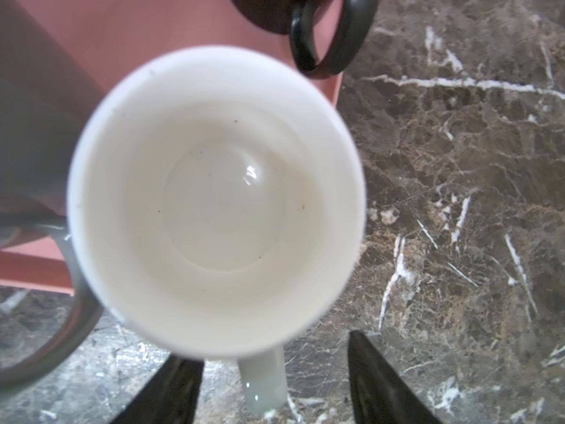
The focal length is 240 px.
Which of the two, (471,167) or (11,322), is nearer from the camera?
(11,322)

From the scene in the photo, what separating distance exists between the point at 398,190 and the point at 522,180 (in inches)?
5.21

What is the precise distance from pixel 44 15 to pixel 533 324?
43.2 centimetres

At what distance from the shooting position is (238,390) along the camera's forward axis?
161 millimetres

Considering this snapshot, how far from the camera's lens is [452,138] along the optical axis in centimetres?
20.1

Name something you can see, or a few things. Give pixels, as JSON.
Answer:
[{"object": "white mug", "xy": [216, 201]}]

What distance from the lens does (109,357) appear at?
0.14m

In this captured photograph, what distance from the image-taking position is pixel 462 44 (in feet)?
0.66

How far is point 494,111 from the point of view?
212 mm

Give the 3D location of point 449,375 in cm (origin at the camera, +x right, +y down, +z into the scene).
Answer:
(14.4, 13.2, 21.1)

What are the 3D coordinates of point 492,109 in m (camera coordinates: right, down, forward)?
(0.181, -0.083, 0.211)

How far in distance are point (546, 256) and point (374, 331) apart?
194 millimetres

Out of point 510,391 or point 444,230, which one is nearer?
point 444,230

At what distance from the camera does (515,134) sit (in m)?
0.22

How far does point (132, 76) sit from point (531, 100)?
1.041 ft

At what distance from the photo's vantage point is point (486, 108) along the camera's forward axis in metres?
0.21

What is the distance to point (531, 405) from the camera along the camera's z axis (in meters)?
0.24

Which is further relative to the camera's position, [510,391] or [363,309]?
[510,391]
